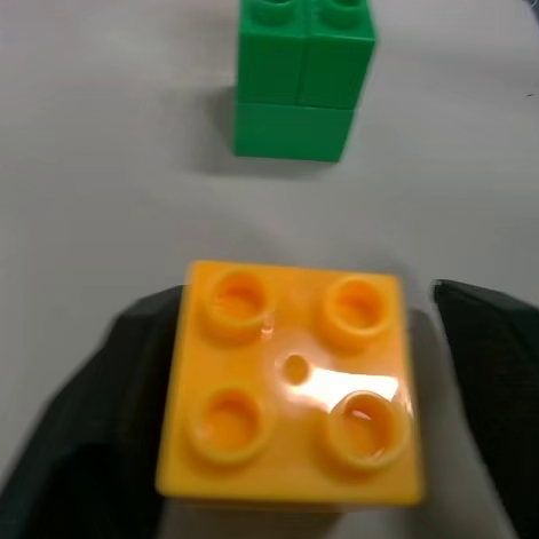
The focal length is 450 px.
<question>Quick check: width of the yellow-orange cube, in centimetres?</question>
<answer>4 centimeters</answer>
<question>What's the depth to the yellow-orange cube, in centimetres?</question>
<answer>7 centimeters</answer>
